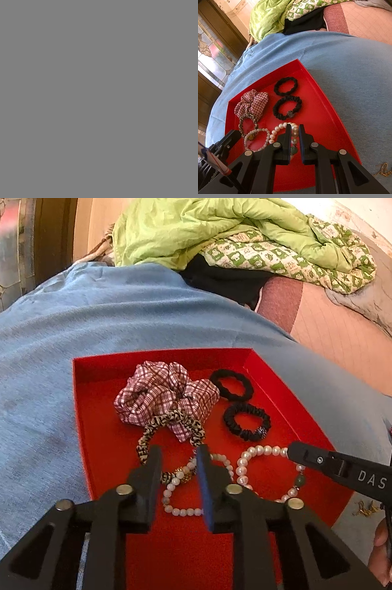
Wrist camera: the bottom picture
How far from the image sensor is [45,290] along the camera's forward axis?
1.084ft

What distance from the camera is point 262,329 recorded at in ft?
1.484

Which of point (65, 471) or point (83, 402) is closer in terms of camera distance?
point (65, 471)

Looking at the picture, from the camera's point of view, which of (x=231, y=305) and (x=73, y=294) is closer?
(x=73, y=294)

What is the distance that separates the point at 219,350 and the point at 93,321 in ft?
0.636

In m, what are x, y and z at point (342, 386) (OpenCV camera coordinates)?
(0.357, -0.020, 0.395)

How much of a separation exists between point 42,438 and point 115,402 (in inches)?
3.09

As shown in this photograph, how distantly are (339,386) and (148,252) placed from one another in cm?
57.9

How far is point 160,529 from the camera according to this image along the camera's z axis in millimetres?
121

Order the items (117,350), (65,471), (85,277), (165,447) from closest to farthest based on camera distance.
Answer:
(65,471) → (165,447) → (117,350) → (85,277)

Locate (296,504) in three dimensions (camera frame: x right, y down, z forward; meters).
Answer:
(0.042, 0.044, 0.066)

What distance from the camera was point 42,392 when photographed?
0.166 m

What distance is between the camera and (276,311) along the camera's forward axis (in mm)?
509

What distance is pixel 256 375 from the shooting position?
0.283 meters

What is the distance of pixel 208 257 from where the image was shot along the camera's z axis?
47.6cm

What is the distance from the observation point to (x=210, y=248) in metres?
0.471

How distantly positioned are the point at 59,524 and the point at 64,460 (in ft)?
0.336

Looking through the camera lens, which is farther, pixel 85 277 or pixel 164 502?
pixel 85 277

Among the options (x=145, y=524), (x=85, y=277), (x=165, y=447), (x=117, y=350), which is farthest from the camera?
(x=85, y=277)

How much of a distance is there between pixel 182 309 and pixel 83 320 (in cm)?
18.8

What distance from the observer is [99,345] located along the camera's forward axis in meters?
0.234

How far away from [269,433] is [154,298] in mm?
320

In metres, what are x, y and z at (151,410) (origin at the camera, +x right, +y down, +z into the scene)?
(-0.037, 0.014, 0.162)
